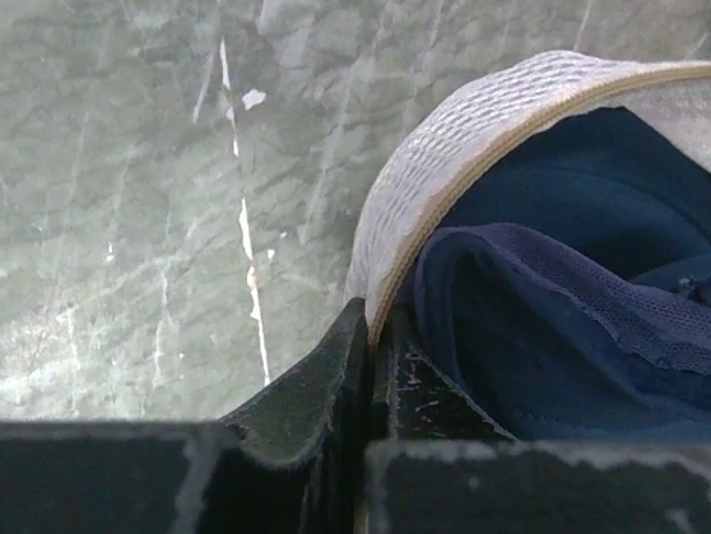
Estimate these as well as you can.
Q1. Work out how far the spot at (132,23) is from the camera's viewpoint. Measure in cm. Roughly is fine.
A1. Roughly 22 cm.

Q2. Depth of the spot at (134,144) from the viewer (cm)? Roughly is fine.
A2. I'd estimate 23 cm.

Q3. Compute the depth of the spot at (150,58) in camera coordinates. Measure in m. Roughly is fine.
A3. Depth: 0.22 m.

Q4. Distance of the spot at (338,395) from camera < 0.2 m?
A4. yes

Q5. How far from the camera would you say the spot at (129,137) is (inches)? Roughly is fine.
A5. It's roughly 9 in from the lens.

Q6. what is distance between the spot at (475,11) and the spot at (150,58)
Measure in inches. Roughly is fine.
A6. Best guess: 5 in.

